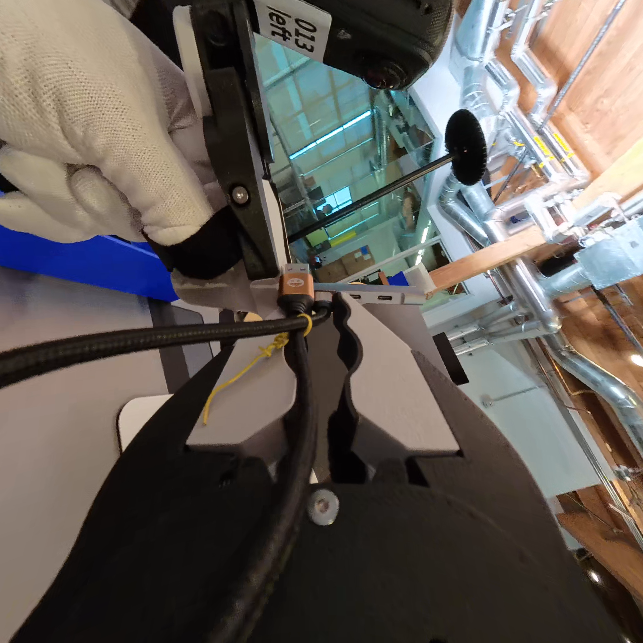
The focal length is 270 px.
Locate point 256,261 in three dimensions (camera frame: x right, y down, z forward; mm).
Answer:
(-29, -27, 120)

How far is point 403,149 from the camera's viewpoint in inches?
192.87

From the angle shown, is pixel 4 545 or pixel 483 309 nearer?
pixel 4 545

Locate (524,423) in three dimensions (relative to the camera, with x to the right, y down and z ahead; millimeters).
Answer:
(2910, 1456, 3865)

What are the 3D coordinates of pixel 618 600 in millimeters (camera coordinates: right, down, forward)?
(5037, 4736, 4582)

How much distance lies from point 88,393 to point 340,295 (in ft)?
1.000

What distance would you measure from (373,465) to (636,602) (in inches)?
319.10

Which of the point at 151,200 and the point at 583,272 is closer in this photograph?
the point at 151,200

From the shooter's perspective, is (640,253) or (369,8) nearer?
(369,8)

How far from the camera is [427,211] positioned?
13.245 feet

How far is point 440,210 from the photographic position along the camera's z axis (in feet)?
13.005

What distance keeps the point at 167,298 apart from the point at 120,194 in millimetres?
358

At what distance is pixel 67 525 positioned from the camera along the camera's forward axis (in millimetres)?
222

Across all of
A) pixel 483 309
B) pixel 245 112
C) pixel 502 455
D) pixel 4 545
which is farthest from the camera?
pixel 483 309

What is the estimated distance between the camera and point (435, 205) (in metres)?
4.017

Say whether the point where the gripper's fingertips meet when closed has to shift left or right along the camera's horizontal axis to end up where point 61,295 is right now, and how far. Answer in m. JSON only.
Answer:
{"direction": "left", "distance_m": 0.282}

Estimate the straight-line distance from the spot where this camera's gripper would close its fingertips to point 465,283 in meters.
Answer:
4.133

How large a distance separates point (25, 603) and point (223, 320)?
43.4 centimetres

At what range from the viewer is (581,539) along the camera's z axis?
4.921 metres

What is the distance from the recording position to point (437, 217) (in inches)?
156.51

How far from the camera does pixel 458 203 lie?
134.18 inches

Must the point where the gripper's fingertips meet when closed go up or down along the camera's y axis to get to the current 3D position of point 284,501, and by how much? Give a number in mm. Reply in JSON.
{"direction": "down", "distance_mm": 48}

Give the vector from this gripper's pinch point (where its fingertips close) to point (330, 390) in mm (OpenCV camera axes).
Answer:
(11, 98, 171)

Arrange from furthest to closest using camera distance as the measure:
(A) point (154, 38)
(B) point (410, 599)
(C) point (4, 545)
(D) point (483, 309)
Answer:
1. (D) point (483, 309)
2. (A) point (154, 38)
3. (C) point (4, 545)
4. (B) point (410, 599)

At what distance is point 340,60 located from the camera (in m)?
0.124

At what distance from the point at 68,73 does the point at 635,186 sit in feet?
9.182

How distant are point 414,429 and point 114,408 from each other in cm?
34.6
